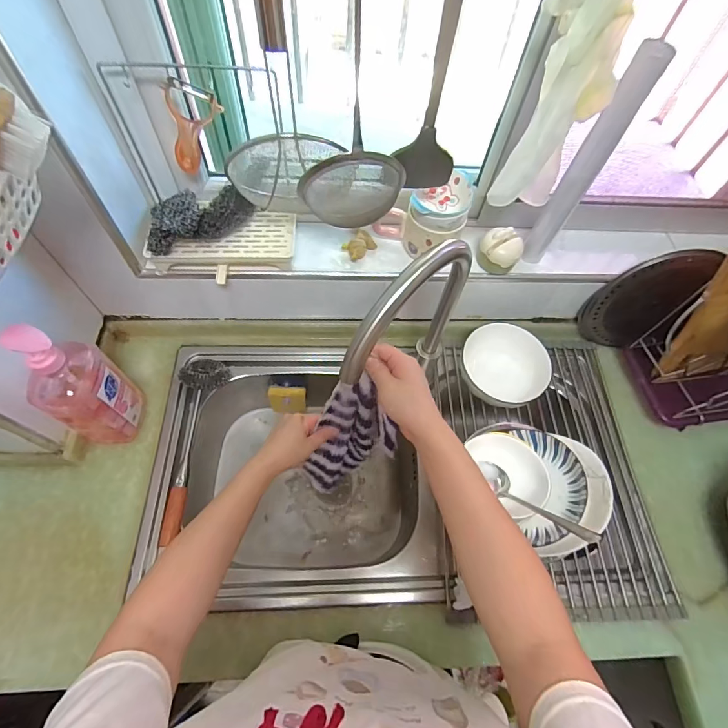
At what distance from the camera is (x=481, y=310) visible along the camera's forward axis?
2.506ft

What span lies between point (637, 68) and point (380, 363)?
0.425 metres

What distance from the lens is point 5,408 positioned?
52.2 cm

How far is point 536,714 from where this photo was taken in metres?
0.282

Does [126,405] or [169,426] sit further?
[169,426]

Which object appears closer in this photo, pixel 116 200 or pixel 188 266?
pixel 116 200

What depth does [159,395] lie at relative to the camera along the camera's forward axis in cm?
70.1

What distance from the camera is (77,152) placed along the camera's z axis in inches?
18.59

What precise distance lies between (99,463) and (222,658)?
0.346 m

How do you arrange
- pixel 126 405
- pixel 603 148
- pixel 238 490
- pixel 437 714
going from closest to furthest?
pixel 437 714, pixel 238 490, pixel 603 148, pixel 126 405

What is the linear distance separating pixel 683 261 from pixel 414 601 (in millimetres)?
675

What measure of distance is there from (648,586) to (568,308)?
0.466m

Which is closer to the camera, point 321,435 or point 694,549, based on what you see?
point 321,435

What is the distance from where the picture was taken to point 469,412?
2.376 feet

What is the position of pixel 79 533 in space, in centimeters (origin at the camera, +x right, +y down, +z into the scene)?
(-42.3, 25.2, 59.2)

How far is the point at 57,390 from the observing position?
0.546 metres

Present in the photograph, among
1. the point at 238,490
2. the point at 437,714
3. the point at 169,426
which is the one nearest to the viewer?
the point at 437,714

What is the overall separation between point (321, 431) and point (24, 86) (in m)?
0.484

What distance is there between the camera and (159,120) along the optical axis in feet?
1.797

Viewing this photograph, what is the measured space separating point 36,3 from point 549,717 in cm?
76.8

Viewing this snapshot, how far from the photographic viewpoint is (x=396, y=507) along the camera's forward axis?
31.80 inches

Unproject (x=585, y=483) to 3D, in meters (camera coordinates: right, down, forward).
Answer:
(0.300, 0.161, 0.540)

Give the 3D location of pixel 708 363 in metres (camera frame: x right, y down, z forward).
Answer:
(0.594, -0.001, 0.687)
